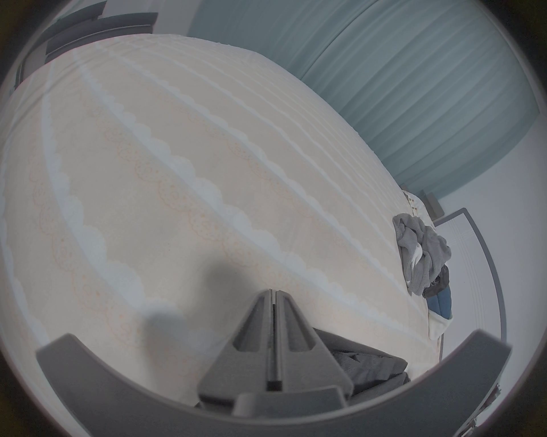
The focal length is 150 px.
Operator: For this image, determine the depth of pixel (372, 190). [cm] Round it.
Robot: roughly 34 cm
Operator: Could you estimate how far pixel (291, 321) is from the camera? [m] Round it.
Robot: roughly 0.06 m
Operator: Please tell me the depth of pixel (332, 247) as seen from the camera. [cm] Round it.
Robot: roughly 15 cm
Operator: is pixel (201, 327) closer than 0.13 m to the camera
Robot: yep
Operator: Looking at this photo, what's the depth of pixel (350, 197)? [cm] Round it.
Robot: roughly 23 cm
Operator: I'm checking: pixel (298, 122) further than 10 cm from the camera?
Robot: yep
